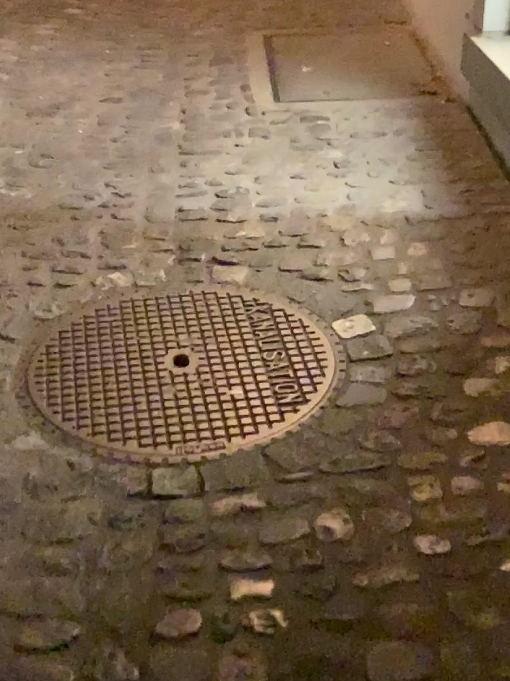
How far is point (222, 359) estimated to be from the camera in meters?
2.30

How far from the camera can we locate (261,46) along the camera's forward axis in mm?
4400

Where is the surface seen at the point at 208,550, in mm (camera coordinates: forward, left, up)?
(1764, 81, -360)

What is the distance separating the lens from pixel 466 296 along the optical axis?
2478mm

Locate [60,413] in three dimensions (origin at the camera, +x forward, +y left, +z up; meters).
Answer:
(2.14, 0.40, -0.15)

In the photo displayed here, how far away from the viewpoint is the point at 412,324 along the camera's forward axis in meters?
2.38

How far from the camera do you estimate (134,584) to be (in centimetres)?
169

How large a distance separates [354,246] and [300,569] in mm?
1227

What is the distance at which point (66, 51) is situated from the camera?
4.36 meters

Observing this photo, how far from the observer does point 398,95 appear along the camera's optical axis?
150 inches

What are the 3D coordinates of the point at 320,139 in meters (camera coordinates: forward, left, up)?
(3.44, -0.21, 0.66)

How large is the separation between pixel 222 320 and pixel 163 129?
51.7 inches

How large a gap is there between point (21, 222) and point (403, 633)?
1.78m

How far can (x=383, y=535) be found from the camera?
1.77m

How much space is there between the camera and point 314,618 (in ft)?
5.28
